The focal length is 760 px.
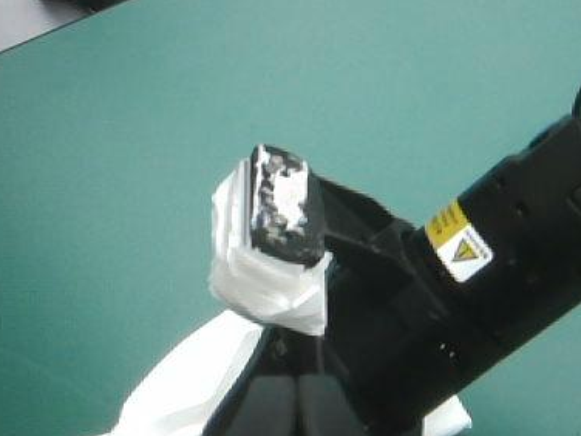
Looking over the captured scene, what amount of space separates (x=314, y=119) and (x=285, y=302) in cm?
32.2

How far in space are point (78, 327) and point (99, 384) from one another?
1.58 inches

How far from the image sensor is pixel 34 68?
1.870 ft

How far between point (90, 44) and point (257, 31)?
0.13 metres

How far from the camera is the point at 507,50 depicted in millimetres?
580

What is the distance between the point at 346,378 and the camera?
0.30 metres

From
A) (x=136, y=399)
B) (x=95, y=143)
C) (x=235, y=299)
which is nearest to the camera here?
(x=235, y=299)

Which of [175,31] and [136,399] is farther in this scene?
[175,31]

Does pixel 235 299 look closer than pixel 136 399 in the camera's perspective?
Yes

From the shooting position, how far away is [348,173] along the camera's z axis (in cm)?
53.0

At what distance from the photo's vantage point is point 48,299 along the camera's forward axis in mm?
486

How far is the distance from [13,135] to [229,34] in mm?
175

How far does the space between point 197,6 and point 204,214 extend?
0.598 feet

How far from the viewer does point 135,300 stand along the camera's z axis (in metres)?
0.49

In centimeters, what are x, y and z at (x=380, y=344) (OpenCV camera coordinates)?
(3.6, 5.0, 29.9)

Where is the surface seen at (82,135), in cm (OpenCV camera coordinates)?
(-14.7, -5.9, 54.4)

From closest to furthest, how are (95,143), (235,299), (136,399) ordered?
(235,299) → (136,399) → (95,143)

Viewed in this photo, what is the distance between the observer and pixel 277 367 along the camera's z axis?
267 millimetres

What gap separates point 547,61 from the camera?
1.889 feet

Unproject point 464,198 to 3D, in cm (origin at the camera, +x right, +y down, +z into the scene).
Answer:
(6.9, -0.8, 30.1)

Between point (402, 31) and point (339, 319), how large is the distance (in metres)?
0.34

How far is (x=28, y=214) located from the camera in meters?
0.51
